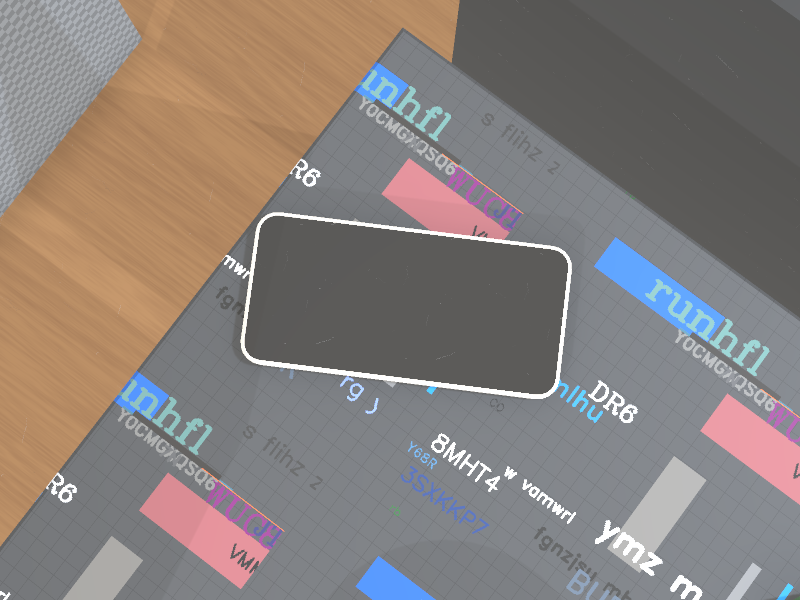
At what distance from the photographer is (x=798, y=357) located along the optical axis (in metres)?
0.697

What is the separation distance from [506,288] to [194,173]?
81.4 centimetres

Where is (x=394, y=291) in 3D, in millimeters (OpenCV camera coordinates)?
(-3, -4, 692)

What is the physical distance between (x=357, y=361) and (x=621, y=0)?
22.4 centimetres

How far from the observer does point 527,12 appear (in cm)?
80.9

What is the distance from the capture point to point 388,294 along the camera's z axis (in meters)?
0.692

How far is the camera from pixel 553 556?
68.6 cm

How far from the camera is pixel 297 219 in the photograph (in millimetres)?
696

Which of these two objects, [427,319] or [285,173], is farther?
[285,173]

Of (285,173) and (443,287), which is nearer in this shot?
(443,287)

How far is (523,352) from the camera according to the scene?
2.260 feet

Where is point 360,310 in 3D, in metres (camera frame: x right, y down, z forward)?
(-0.020, 0.005, 0.691)

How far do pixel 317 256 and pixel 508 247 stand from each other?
3.74 inches

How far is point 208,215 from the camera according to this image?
1446 millimetres

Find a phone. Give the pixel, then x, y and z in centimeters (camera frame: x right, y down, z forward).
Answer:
(406, 305), at (0.3, 0.3, 69.1)

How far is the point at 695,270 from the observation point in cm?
70.2

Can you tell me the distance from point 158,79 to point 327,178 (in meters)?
0.804
